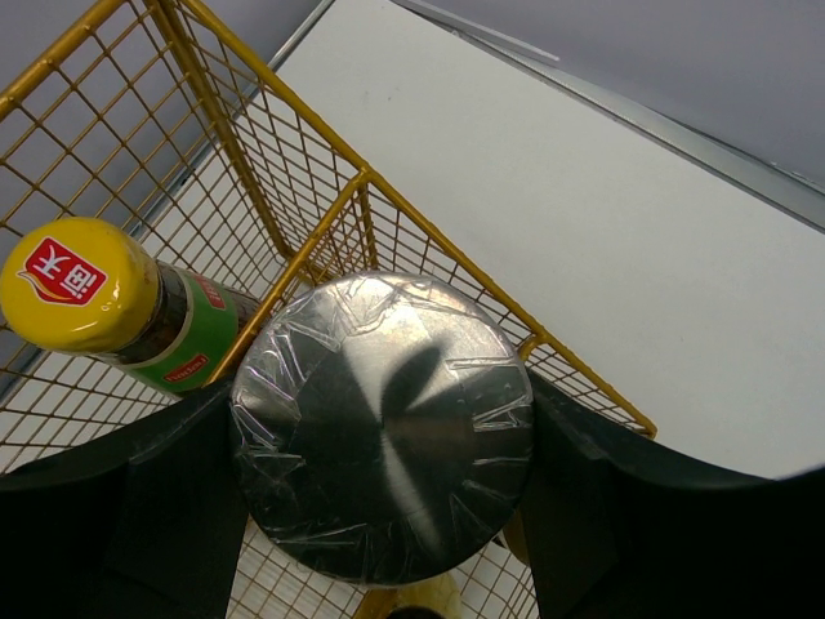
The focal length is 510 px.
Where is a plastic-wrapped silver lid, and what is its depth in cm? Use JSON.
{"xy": [382, 396], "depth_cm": 10.4}
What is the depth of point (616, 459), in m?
0.079
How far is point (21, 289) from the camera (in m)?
0.115
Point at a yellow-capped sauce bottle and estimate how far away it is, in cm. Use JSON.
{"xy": [84, 290], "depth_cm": 11.5}
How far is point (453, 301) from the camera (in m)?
0.110
